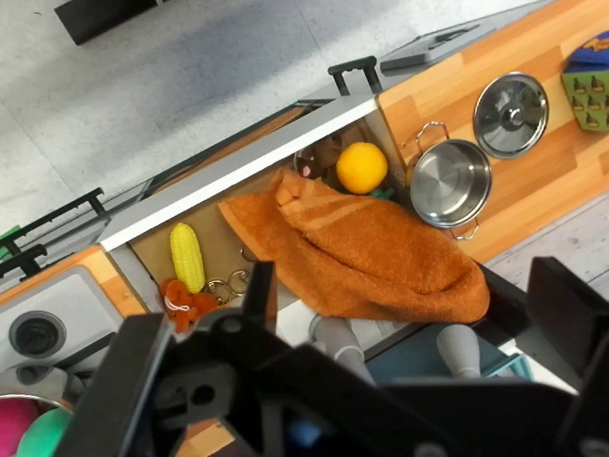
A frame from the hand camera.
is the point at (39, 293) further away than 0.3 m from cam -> yes
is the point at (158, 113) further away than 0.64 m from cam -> yes
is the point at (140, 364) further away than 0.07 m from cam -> yes
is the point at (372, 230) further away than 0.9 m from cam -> no
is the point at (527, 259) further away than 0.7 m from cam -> no
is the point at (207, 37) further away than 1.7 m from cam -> no
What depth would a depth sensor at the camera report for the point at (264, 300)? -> Close to 0.130 m.
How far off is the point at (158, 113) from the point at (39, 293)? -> It's about 0.561 m.
